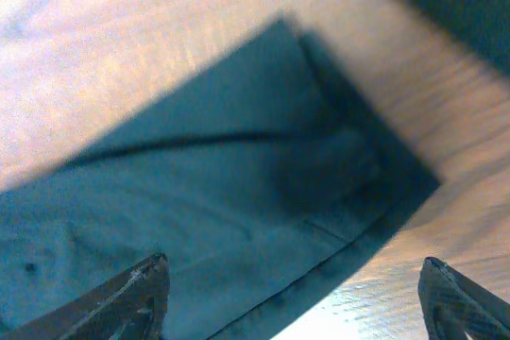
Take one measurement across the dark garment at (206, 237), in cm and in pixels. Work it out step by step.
True span ≈ 15.2 cm
Edges: (133, 119), (252, 310)
Span in the image = √((252 - 133)² + (310 - 119)²) = 225 px
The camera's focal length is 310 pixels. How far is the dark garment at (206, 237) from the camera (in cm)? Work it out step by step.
Depth = focal length · true span / span in the image = 310 · 15.2 / 225 = 20.9 cm
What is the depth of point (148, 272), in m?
0.07
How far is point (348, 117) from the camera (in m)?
0.18
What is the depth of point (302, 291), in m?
0.17
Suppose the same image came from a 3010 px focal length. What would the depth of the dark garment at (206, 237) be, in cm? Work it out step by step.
Depth = focal length · true span / span in the image = 3010 · 15.2 / 225 = 203.3 cm
